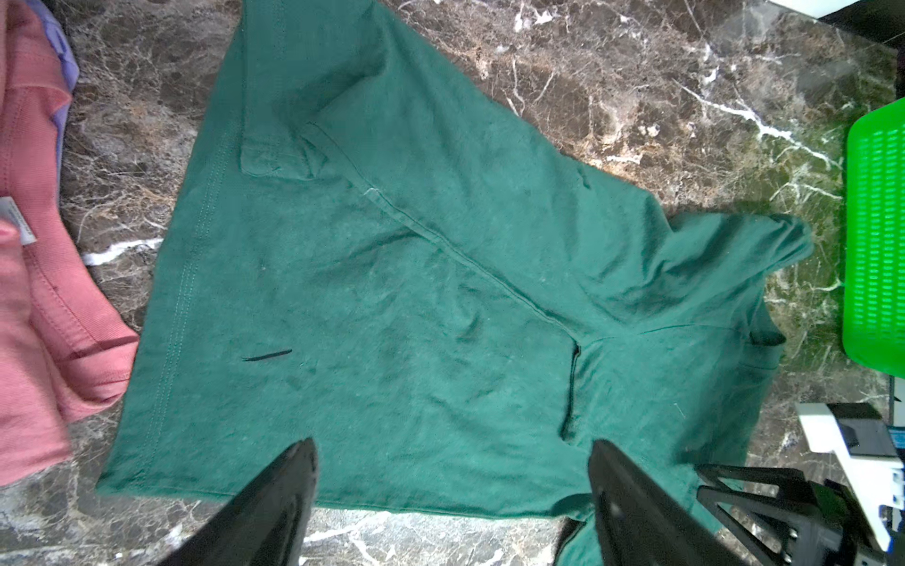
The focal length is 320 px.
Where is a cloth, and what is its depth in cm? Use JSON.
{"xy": [482, 301], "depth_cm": 28.3}
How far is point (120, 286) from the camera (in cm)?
21.5
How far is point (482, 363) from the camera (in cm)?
28.4
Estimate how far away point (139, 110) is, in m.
0.216
